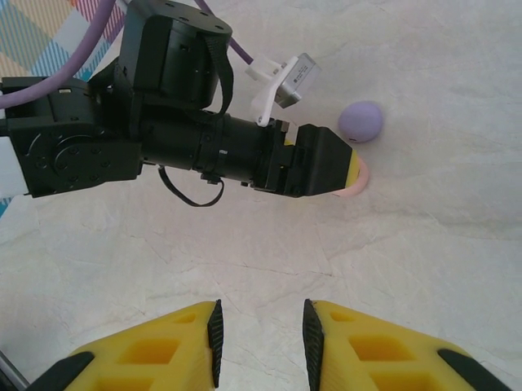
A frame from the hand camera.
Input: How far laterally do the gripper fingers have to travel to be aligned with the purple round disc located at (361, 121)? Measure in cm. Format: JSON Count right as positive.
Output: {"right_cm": 11.6}
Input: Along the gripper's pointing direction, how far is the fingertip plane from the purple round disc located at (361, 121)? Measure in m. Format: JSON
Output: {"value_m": 0.297}
